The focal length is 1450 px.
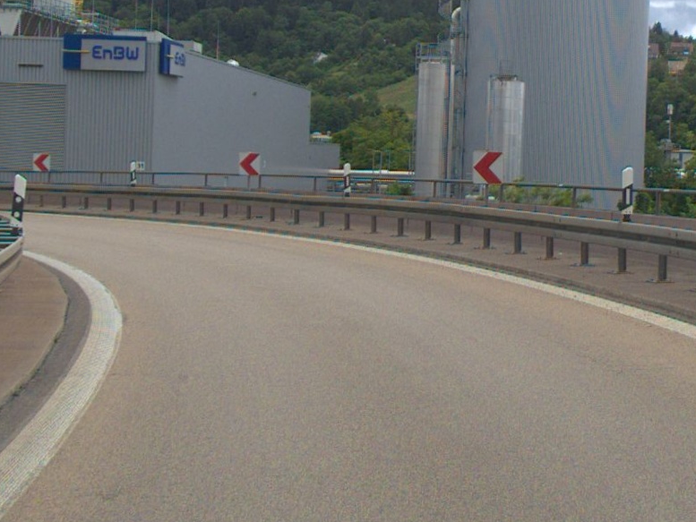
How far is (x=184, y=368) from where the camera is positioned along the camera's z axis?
37.5 feet

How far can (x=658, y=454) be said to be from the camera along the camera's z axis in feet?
25.2

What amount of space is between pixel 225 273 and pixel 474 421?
41.8 feet

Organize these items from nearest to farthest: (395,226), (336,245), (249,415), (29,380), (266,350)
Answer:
(249,415), (29,380), (266,350), (336,245), (395,226)

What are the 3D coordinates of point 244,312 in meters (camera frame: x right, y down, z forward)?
(-1.09, 0.52, 15.67)

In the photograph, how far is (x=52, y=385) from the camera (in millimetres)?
10691

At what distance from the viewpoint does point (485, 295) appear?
659 inches

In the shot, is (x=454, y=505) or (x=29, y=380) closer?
(x=454, y=505)

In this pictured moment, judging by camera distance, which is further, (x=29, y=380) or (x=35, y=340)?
(x=35, y=340)

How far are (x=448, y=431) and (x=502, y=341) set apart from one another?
4.17 m

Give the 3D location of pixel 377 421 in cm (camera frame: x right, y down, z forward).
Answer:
(19, 93, 897)

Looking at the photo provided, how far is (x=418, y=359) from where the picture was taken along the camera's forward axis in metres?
11.6

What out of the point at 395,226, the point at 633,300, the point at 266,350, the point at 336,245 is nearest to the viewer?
the point at 266,350

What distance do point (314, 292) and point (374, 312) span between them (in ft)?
8.44

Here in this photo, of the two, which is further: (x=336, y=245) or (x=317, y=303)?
(x=336, y=245)

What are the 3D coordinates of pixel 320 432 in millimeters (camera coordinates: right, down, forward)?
(-156, 963, 8654)

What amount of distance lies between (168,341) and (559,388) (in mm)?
4410

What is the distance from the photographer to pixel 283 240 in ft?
93.9

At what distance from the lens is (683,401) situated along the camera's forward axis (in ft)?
30.5

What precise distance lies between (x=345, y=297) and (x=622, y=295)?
130 inches

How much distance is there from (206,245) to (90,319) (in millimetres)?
12404

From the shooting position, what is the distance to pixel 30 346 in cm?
1254

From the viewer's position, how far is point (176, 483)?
7325 millimetres
